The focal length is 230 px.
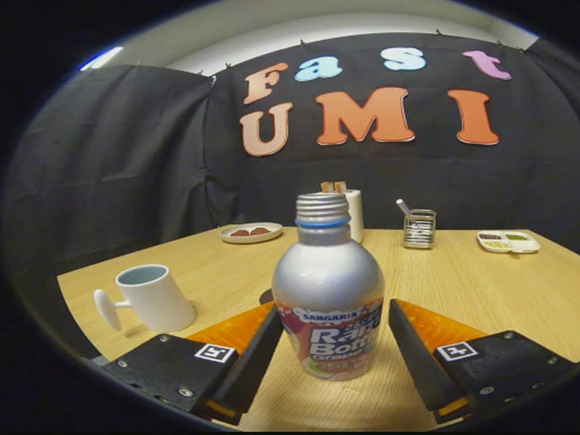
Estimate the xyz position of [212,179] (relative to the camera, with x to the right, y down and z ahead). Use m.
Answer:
(-0.427, -0.235, 1.205)

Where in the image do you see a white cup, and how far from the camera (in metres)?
[153, 298], 0.241 metres

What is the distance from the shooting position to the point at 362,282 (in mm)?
117

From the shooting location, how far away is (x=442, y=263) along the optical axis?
1.296 feet

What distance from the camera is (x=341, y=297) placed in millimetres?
113

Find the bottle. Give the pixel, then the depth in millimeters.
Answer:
(327, 287), 114 millimeters

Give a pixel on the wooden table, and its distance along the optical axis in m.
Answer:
(508, 294), 0.216 m

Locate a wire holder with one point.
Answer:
[418,227]

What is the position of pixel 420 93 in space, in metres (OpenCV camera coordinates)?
(0.460, -0.548, 0.650)

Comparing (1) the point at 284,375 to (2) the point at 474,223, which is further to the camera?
(2) the point at 474,223

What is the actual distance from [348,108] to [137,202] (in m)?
1.02

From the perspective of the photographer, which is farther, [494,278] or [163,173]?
[163,173]

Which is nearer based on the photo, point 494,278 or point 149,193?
point 494,278

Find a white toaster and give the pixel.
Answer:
(354,212)

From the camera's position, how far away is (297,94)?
0.90 meters

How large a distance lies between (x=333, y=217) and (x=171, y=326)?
0.941 ft

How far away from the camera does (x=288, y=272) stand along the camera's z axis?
128 millimetres

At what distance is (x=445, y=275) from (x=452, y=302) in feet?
0.34

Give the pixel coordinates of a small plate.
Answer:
[251, 232]

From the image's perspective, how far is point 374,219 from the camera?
85.9 cm

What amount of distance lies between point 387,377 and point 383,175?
0.79 meters

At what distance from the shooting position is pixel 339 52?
2.494 feet

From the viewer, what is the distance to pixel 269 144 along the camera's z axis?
103.1cm
